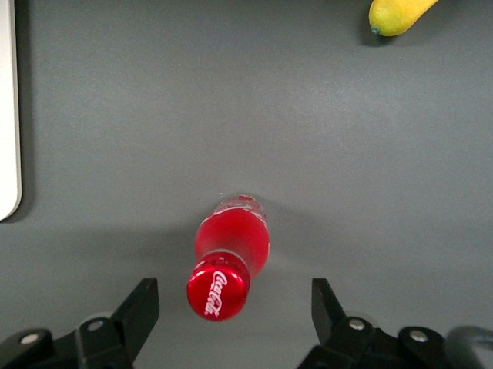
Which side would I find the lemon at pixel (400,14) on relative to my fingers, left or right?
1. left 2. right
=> 2. right
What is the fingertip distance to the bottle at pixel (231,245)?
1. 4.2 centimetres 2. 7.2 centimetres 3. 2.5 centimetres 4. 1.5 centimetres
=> 3. 2.5 centimetres
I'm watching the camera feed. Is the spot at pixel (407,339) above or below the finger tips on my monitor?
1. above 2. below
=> 2. below
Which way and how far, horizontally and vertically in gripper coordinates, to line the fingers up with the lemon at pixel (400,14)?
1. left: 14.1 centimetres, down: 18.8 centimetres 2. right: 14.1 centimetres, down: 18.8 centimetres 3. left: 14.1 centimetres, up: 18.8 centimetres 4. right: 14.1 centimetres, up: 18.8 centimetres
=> 4. right: 14.1 centimetres, up: 18.8 centimetres
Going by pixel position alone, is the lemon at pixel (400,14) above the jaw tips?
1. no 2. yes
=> 2. yes
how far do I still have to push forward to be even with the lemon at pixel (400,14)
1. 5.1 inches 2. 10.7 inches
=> 1. 5.1 inches
